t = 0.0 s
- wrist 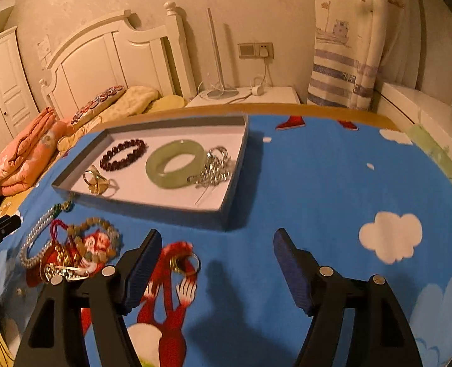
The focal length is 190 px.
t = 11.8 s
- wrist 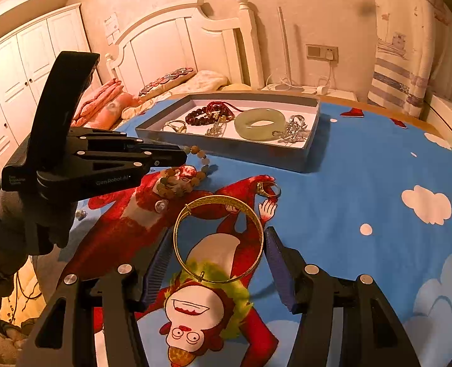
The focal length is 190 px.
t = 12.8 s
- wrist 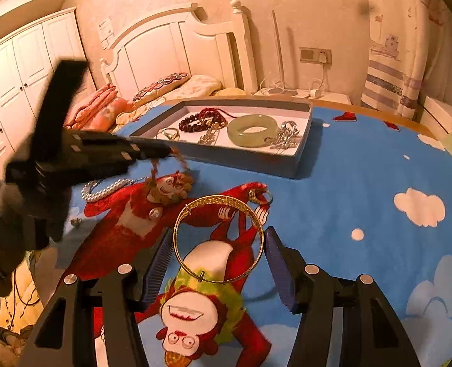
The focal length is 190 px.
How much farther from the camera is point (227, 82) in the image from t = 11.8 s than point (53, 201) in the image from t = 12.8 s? 976 mm
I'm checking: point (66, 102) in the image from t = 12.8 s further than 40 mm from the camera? Yes
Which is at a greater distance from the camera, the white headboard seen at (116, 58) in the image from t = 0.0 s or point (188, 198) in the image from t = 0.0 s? The white headboard seen at (116, 58) in the image from t = 0.0 s
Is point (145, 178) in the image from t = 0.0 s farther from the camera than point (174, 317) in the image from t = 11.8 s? Yes
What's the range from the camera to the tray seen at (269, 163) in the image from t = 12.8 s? 212 mm
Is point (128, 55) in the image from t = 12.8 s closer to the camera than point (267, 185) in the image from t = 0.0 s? No
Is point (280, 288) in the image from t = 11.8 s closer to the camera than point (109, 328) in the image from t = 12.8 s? No
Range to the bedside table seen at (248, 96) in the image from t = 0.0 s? 819 mm
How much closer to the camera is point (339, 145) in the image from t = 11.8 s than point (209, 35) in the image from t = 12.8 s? 669 mm
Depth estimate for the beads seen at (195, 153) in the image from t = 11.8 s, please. 246 mm
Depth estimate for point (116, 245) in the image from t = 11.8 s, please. 173 mm
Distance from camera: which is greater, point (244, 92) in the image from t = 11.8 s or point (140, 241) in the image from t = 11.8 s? Point (244, 92) in the image from t = 11.8 s
